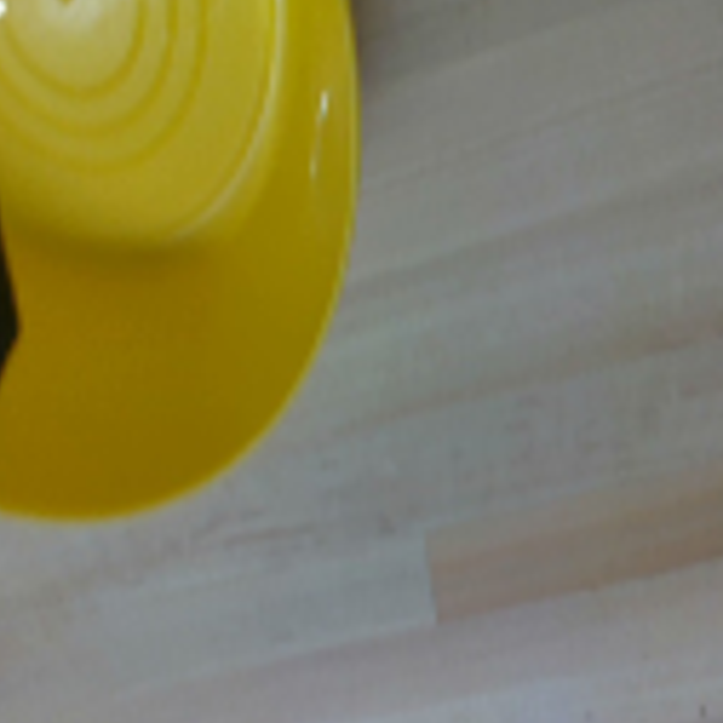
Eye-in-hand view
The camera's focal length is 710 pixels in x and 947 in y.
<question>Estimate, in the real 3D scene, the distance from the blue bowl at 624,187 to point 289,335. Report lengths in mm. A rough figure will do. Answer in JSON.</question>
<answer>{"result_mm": null}</answer>
<question>What depth would a depth sensor at the camera report for the yellow vessel at 152,255? Report lengths in mm. A rough figure will do. Answer in JSON.</question>
<answer>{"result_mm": 171}</answer>
